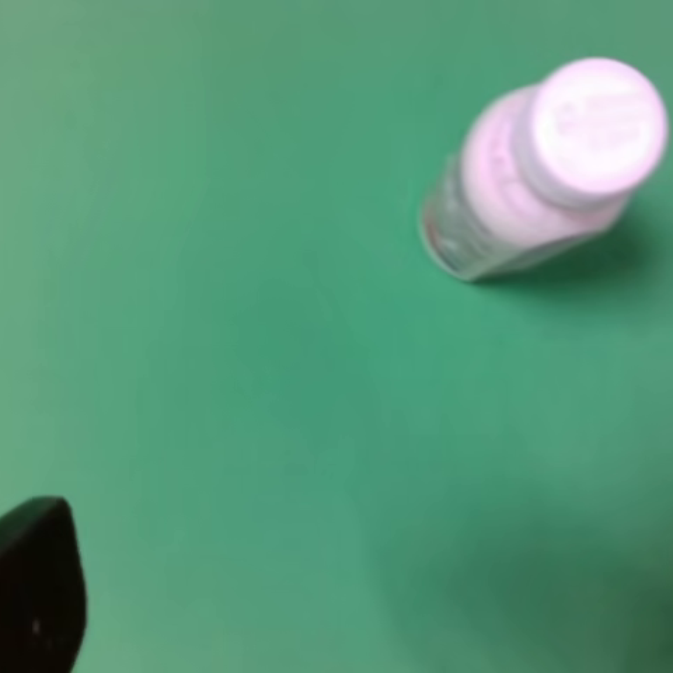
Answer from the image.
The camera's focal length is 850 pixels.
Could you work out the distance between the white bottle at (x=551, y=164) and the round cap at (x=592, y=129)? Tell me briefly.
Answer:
That's roughly 14 mm.
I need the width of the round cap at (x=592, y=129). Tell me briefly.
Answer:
Looks like 41 mm.
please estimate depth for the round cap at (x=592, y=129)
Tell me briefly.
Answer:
About 234 mm.
